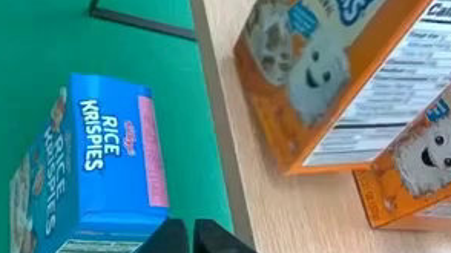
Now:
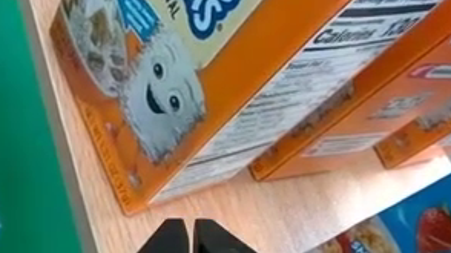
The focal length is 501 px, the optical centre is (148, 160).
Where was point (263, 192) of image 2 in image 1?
[377, 238]
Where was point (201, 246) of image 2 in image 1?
on the gripper
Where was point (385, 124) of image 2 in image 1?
out of view
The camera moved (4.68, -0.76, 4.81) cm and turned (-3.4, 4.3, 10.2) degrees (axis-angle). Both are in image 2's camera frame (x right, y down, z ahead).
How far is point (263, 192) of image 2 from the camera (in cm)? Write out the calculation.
Match in image 1: (377, 238)
Lens distortion: small
Corrected for the turn = (377, 238) rotated by (3.4, -4.3, -10.2) degrees = (339, 169)
Parallax in x = 339 − 263 = 76 px
Pixels from centre = 339 − 148 = 191 px
Depth = (focal length × move right − pixels from centre × move ahead) ÷ parallax = (501 × 4.68 − 191 × 4.81) ÷ 76 = (2344.68 − 918.71) ÷ 76 = 1425.97 ÷ 76 = 18.8 cm
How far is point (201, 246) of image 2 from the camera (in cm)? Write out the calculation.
Match in image 1: it moves with the camera, so can't triangulate
Estimated depth ≈ 9.0 cm
